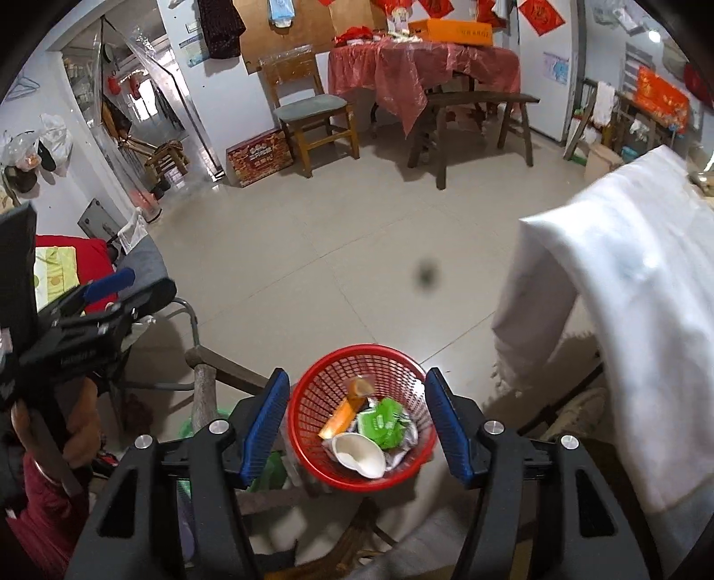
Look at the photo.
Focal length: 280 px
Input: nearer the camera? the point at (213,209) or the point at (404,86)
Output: The point at (404,86).
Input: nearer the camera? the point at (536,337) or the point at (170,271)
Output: The point at (536,337).
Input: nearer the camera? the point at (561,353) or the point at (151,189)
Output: The point at (561,353).
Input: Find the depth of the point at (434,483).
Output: 0.608 m.
